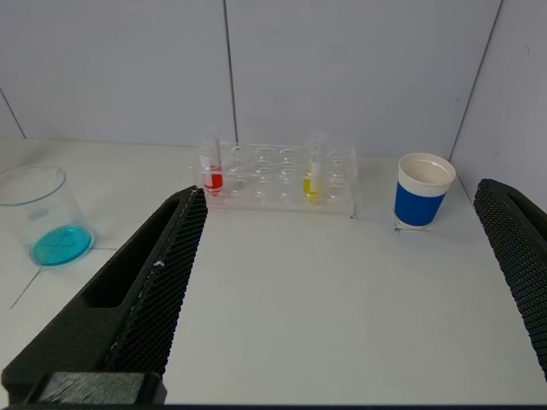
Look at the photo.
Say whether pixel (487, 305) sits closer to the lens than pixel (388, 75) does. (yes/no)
Yes
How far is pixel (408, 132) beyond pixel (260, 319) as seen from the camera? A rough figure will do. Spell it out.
Nine inches
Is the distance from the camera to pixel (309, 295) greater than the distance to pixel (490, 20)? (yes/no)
No
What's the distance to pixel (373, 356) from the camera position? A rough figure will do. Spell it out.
Fifteen inches
